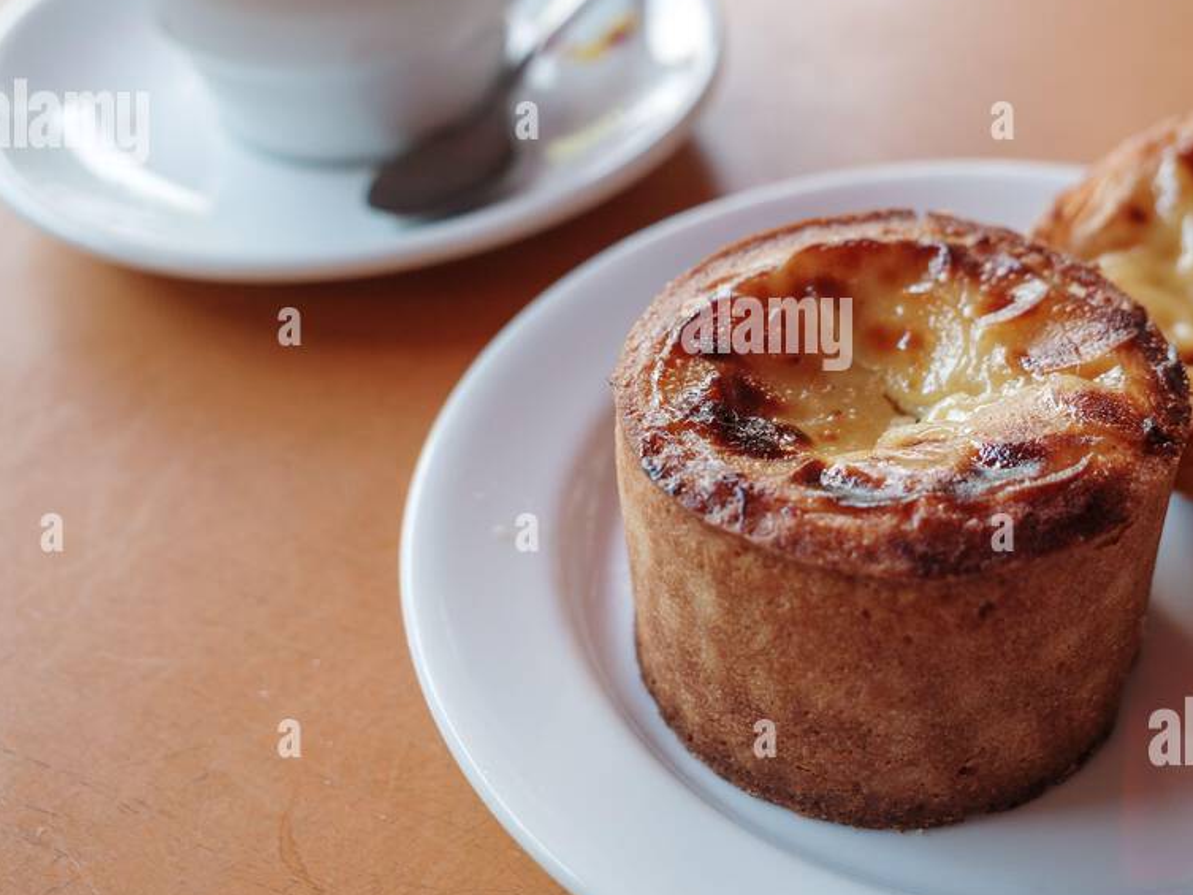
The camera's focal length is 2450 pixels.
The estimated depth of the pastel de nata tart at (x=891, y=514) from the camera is 31.5 centimetres.
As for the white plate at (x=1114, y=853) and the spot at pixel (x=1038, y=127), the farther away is the spot at pixel (x=1038, y=127).
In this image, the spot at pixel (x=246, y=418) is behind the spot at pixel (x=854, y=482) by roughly 8.7 centimetres.
